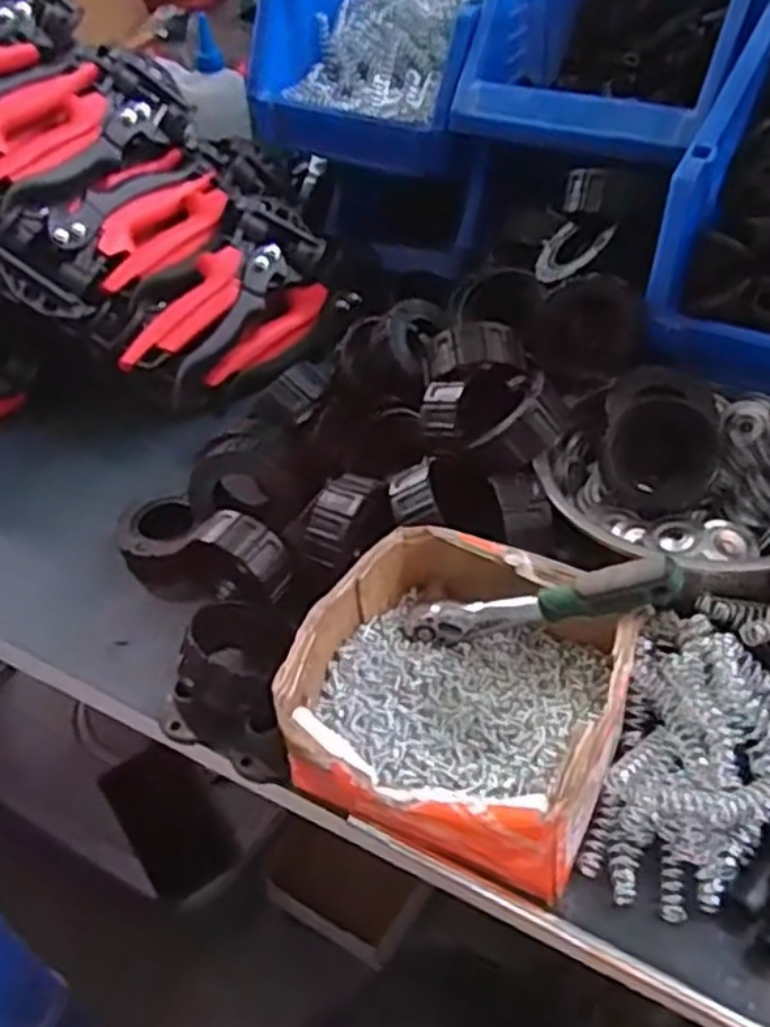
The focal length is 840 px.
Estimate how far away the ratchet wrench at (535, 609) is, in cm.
43.7
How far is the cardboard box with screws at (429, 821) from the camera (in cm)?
42.6
